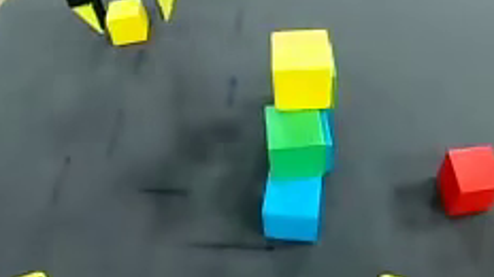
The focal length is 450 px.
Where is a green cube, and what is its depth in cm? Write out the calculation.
Location: (297, 135)
Edges: (295, 111), (295, 177)
Apparent span = 177 - 111 = 66 px
Actual span ≈ 3.6 cm
Depth = focal length · actual span / apparent span = 450 · 3.6 / 66 = 24.5 cm
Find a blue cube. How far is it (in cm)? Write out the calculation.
Location: (290, 214)
Edges: (262, 209), (320, 209)
Apparent span = 320 - 262 = 58 px
Actual span ≈ 3.1 cm
Depth = focal length · actual span / apparent span = 450 · 3.1 / 58 = 24.1 cm
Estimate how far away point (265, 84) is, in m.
0.338
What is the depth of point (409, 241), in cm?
23.7
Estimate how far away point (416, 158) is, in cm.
27.3
